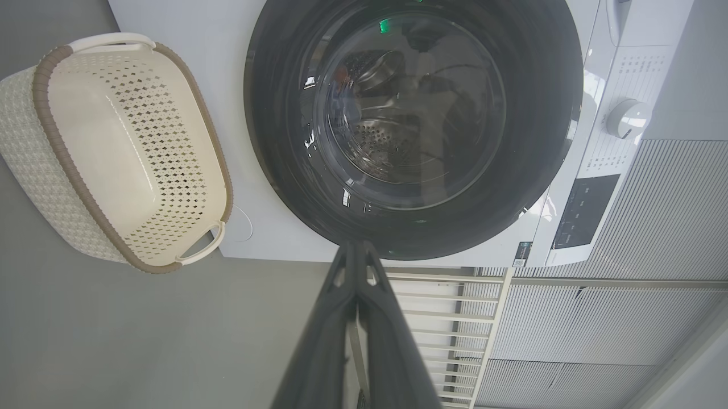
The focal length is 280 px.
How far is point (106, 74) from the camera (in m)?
0.365
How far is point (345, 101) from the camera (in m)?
0.447
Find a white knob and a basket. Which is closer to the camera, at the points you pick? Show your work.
White knob: pixel (630, 115), depth ≈ 34.8 cm
Basket: pixel (110, 145), depth ≈ 41.7 cm
Comparison: 34.8 < 41.7
Closer: white knob
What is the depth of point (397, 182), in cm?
49.0
